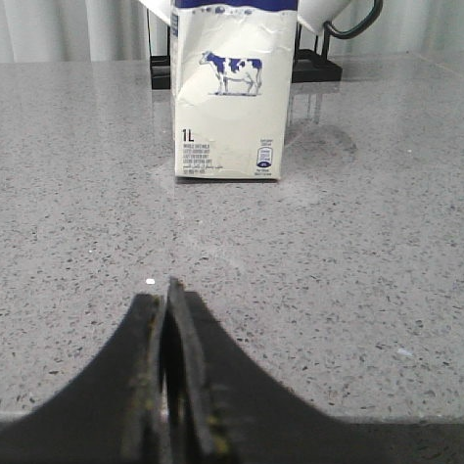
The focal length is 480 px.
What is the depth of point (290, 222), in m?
0.284
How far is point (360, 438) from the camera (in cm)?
6.0
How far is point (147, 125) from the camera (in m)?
0.453
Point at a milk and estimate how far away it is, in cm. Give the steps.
Location: (231, 49)
Opposite edges: (171, 89), (288, 89)
Size in pixels = 288 - 171 = 117 px
Actual size: about 7.3 cm
Distance from the camera = focal length * actual size / size in pixels = 480 * 7.3 / 117 = 29.9 cm
